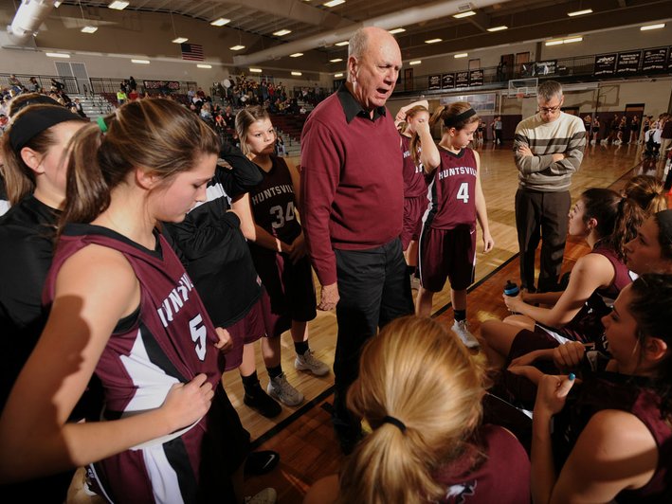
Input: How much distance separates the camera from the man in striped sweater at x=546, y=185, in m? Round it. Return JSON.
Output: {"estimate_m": 2.86}
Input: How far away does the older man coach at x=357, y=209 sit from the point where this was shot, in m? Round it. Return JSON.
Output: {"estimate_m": 1.74}
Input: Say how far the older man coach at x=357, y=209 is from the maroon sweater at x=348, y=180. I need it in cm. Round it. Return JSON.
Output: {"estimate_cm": 13}
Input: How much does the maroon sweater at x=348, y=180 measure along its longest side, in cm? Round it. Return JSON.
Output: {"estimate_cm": 75}
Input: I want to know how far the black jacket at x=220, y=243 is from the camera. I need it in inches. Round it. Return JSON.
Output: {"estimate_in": 68}
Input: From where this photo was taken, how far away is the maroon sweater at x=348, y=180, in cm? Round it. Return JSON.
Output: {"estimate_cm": 168}
